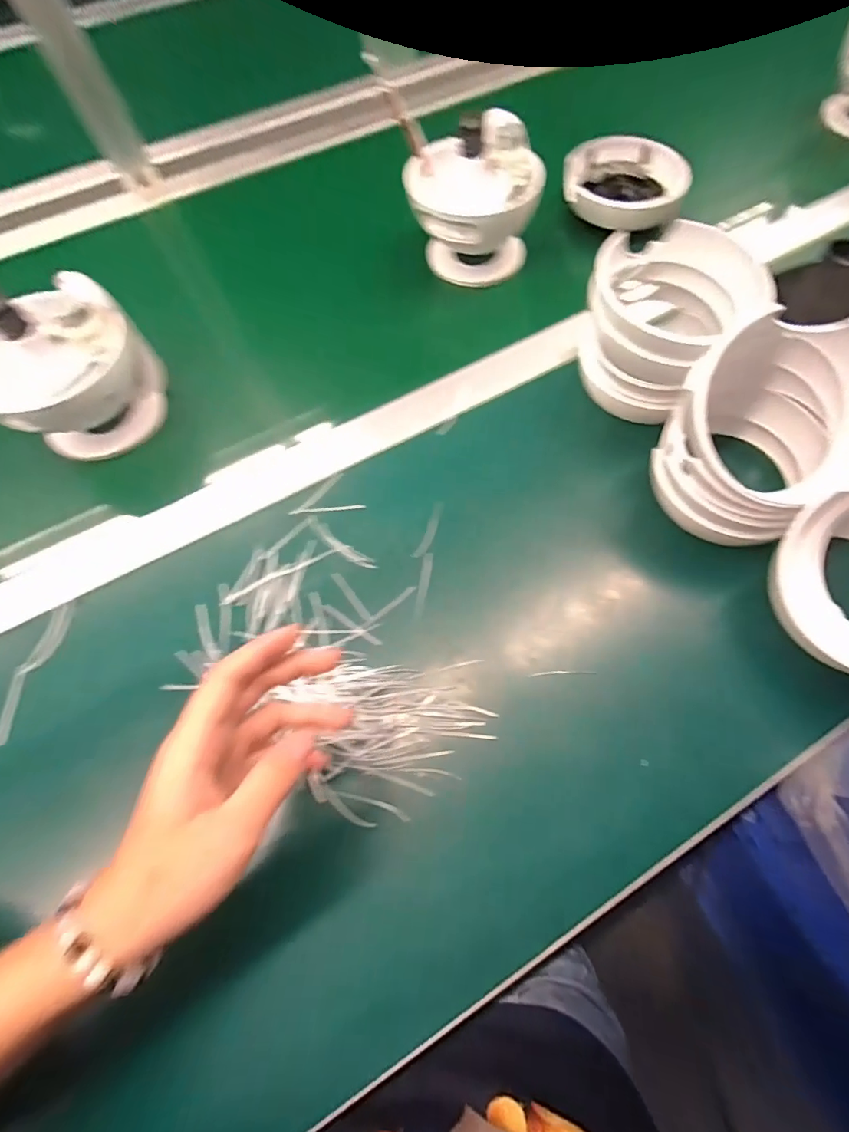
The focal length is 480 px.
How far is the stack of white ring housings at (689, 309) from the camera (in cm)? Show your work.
Edges: (730, 236), (587, 393)
Physical span ≈ 16.9 cm
Span in the image = √((730 - 587)² + (393 - 236)²) = 212 px
Depth = focal length × physical span / span in the image = 480 × 16.9 / 212 = 38.3 cm
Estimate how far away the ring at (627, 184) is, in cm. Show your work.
Edges: (562, 181), (692, 181)
Physical span ≈ 13.5 cm
Span in the image = 692 - 562 = 130 px
Depth = focal length × physical span / span in the image = 480 × 13.5 / 130 = 49.8 cm
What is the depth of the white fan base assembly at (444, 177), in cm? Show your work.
Edges: (376, 54), (447, 283)
Physical span ≈ 23.1 cm
Span in the image = √((447 - 376)² + (283 - 54)²) = 240 px
Depth = focal length × physical span / span in the image = 480 × 23.1 / 240 = 46.2 cm
